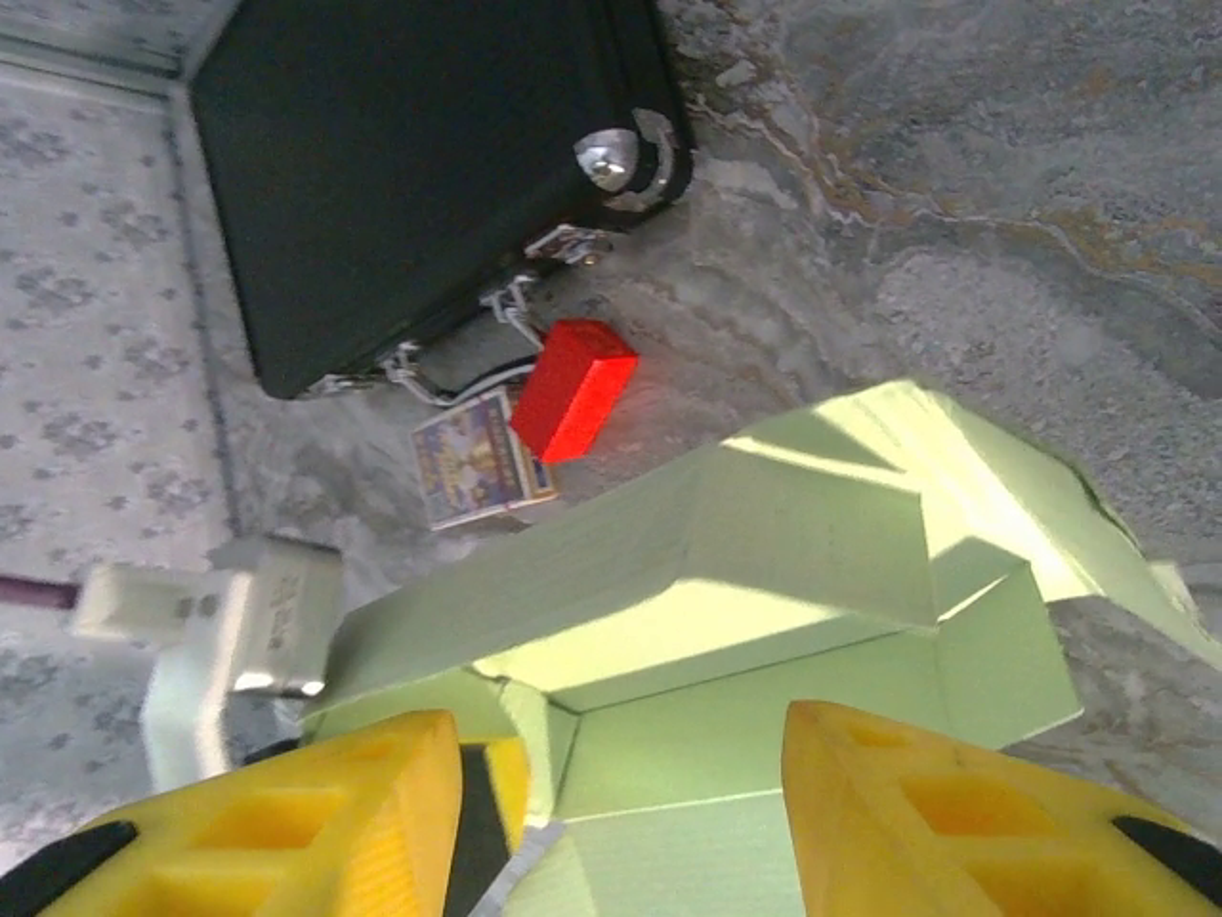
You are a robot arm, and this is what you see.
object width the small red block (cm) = 4
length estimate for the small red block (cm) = 7
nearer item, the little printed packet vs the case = case
